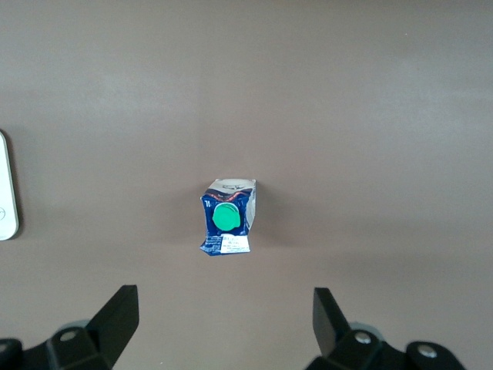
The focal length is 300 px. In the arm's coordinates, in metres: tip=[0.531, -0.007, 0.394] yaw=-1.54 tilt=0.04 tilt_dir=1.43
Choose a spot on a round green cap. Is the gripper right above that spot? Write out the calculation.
Round green cap: at (226, 213)
Going straight down, the gripper lands at: (245, 216)
Gap right in the picture ≈ -0.022 m
Gap up in the picture ≈ 0.005 m
Picture right, in the arm's axes = (cos(yaw), sin(yaw)) = (cos(-1.54), sin(-1.54)) = (0.031, -1.000)
Picture up, in the arm's axes = (-sin(yaw), cos(yaw)) = (1.000, 0.031)
Move = gap right × picture right + gap up × picture up = -0.022 × (0.031, -1.000) + 0.005 × (1.000, 0.031) = (0.004, 0.022) m
Goal = tip + move = (0.531, -0.007) + (0.004, 0.022) = (0.535, 0.015) m
Length of the move = √(0.004² + 0.022²) = 0.022 m
Lined up (within 0.02 m)? 0.022 ≥ 0.02, so no
